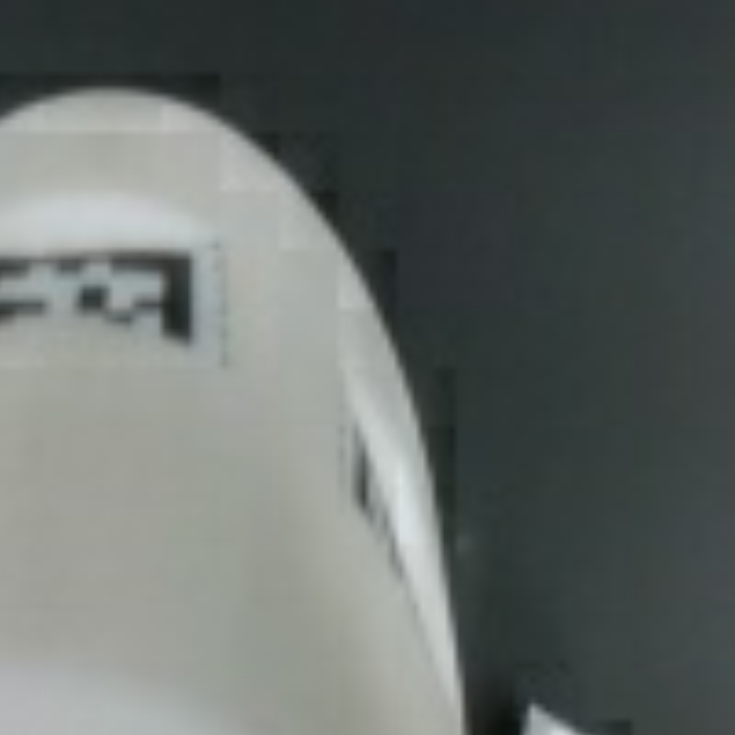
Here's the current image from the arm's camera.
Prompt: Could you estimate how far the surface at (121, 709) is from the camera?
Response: approx. 6.1 centimetres

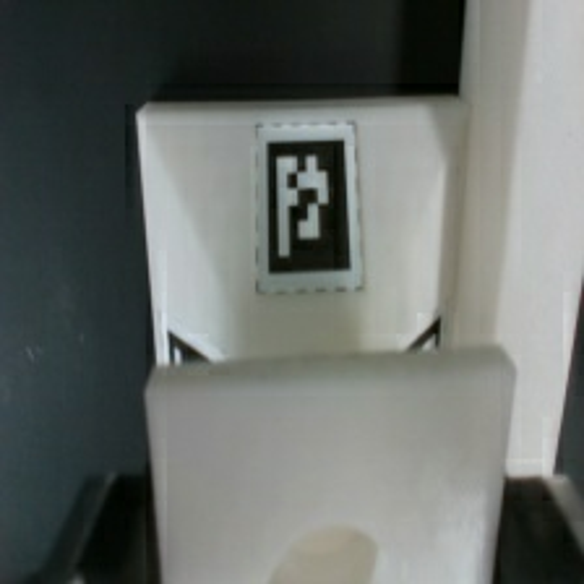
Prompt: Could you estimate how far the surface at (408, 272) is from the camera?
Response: approx. 11.6 centimetres

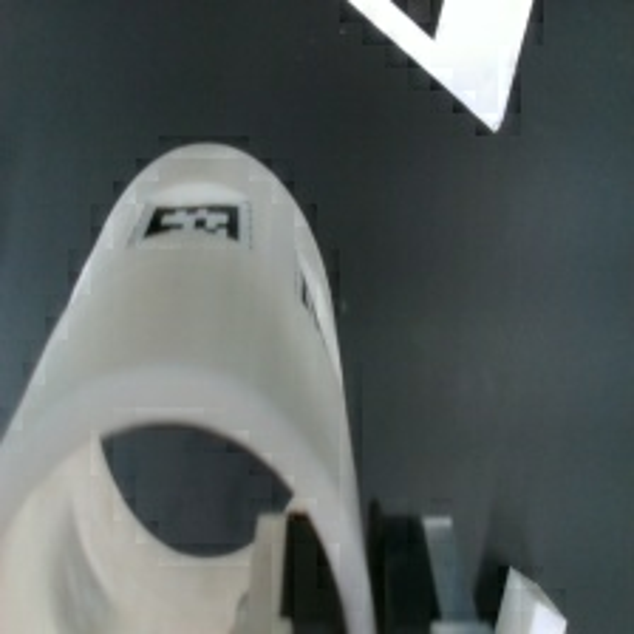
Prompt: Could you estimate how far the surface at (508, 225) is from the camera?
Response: approx. 27.6 centimetres

